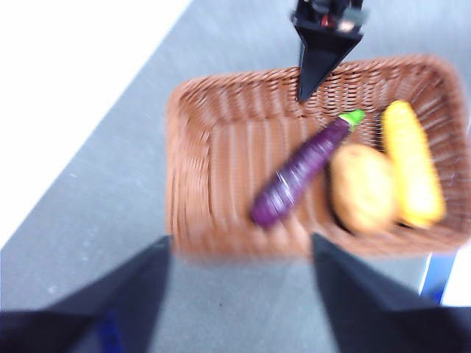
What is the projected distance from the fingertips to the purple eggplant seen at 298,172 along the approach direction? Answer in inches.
about 9 inches
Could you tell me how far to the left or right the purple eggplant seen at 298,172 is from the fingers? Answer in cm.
6 centimeters right
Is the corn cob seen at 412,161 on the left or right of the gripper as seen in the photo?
right
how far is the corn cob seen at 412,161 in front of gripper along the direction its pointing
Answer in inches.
about 9 inches
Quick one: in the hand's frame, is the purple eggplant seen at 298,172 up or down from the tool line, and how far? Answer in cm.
5 centimeters down
